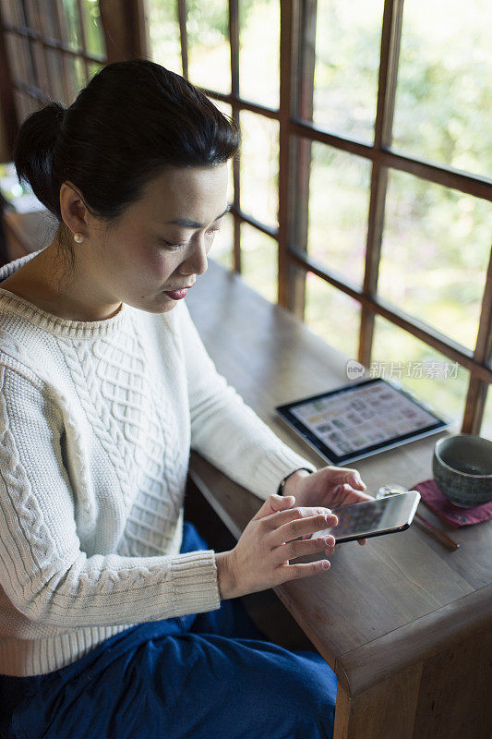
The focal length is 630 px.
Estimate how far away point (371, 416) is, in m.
1.259
